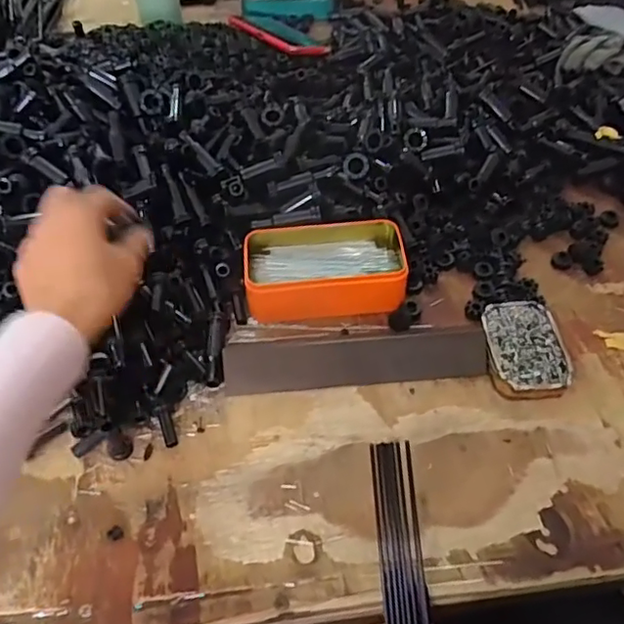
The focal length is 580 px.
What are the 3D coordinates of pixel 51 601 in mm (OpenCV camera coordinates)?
(-172, 190, 381)

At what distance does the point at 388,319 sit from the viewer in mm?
518

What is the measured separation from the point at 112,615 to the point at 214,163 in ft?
1.305

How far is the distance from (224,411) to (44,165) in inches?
11.39

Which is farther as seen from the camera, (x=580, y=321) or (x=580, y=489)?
(x=580, y=321)

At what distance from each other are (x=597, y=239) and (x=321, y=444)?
1.110 ft

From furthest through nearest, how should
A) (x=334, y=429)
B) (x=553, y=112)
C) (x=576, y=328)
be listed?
(x=553, y=112) → (x=576, y=328) → (x=334, y=429)

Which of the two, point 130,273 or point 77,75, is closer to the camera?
point 130,273

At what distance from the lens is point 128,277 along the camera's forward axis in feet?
1.310

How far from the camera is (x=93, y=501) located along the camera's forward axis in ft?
1.391

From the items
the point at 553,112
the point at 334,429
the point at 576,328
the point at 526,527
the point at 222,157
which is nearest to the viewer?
the point at 526,527

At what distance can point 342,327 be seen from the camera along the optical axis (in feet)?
1.703

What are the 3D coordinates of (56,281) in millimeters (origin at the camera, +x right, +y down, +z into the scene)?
(-161, -19, 363)

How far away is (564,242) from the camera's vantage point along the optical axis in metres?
0.565

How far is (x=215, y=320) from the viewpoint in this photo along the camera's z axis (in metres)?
0.506

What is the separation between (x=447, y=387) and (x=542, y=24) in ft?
1.920

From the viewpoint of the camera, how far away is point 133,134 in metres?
0.606

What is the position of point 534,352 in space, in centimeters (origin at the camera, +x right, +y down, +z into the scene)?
(18.4, 3.3, 47.7)

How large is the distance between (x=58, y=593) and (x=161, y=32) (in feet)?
2.093

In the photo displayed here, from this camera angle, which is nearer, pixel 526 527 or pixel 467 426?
pixel 526 527

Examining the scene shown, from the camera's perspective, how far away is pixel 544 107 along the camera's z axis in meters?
0.654

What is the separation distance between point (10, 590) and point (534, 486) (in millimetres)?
369

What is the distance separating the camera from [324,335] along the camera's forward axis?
0.510 metres
